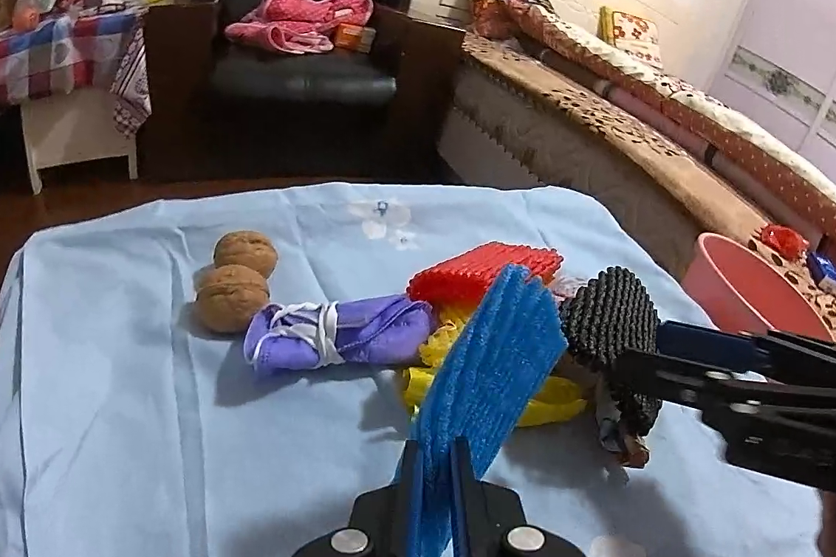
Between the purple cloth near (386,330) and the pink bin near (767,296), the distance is 53.3 cm.
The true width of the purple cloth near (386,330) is 2.9 cm.
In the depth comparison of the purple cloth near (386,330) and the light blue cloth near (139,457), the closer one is the light blue cloth.
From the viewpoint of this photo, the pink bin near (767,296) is 48.9 cm away.
